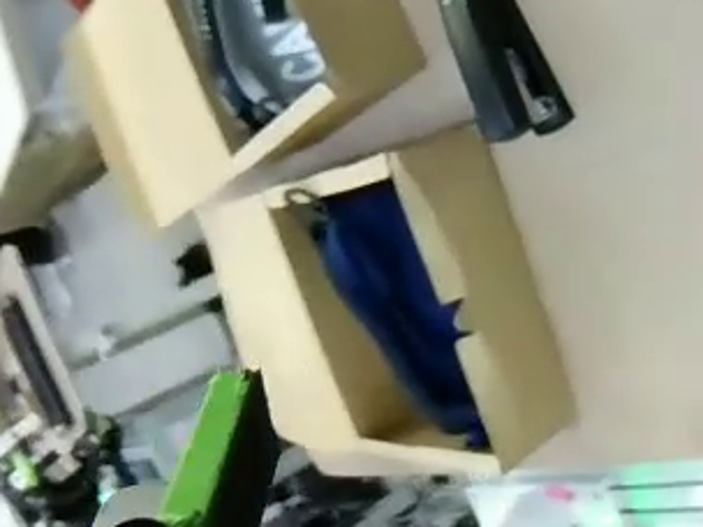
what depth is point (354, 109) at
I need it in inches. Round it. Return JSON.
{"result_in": 26}
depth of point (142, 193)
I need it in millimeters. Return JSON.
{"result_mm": 846}
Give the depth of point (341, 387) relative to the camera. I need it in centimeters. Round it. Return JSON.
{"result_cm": 72}
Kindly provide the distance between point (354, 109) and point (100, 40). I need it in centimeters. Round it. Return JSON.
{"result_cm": 32}
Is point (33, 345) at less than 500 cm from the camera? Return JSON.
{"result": true}
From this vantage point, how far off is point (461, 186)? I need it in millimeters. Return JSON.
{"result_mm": 571}
